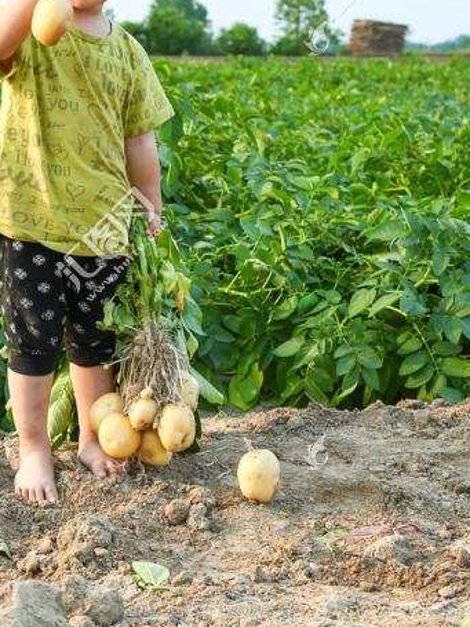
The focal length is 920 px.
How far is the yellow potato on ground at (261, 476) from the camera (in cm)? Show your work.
Edge pixels: (259, 449), (259, 502)
Physical span ≈ 12.4 cm
Span in pixels = 502 - 449 = 53 px
Depth = focal length × physical span / span in pixels = 920 × 12.4 / 53 = 215.2 cm
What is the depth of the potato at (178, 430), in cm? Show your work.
Edge pixels: (175, 403), (175, 451)
Physical span ≈ 11.4 cm
Span in pixels = 451 - 403 = 48 px
Depth = focal length × physical span / span in pixels = 920 × 11.4 / 48 = 218.5 cm
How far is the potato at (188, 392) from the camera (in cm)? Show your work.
Edge pixels: (182, 370), (196, 409)
Physical span ≈ 10.1 cm
Span in pixels = √((196 - 182)² + (409 - 370)²) = 41 px
Depth = focal length × physical span / span in pixels = 920 × 10.1 / 41 = 226.6 cm
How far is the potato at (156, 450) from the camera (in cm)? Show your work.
Edge pixels: (153, 430), (153, 466)
Physical span ≈ 8.8 cm
Span in pixels = 466 - 430 = 36 px
Depth = focal length × physical span / span in pixels = 920 × 8.8 / 36 = 224.9 cm
